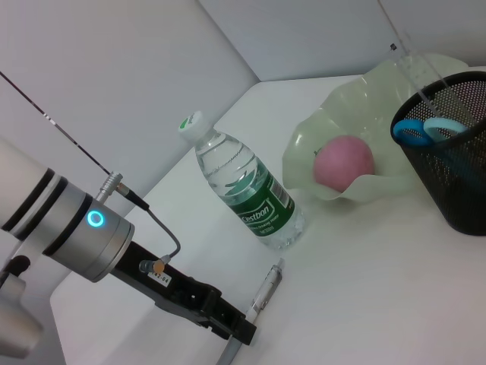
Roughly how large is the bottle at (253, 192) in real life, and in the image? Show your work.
True size ~ 17.9 cm
Edge pixels: (184, 120), (297, 239)
Size in pixels = sqrt((297 - 184)**2 + (239 - 120)**2) = 164 px
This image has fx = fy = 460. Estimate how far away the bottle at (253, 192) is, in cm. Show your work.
Distance = focal length * true size / size in pixels = 460 * 17.9 / 164 = 50.2 cm
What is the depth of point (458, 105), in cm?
36.8
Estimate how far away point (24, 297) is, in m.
0.85
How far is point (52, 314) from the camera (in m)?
0.88
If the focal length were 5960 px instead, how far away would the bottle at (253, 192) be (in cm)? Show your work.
Distance = focal length * true size / size in pixels = 5960 * 17.9 / 164 = 650.5 cm
